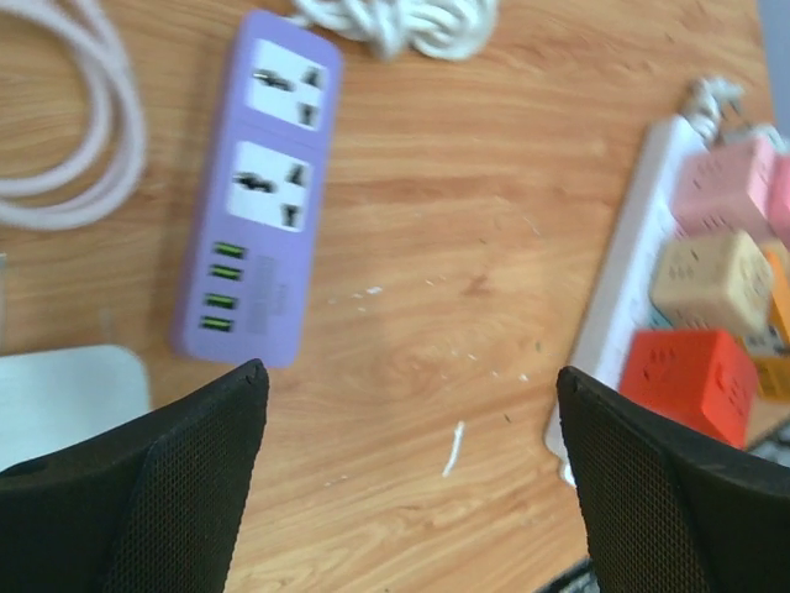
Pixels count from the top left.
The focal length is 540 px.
How far would my fingertips travel in a straight line to get to the red plug @ [686, 383]? Spell it out.
=> twenty-five centimetres
Can the camera see the lilac strip right now? Yes or no?
=> yes
Point to a white strip.
=> [620, 284]
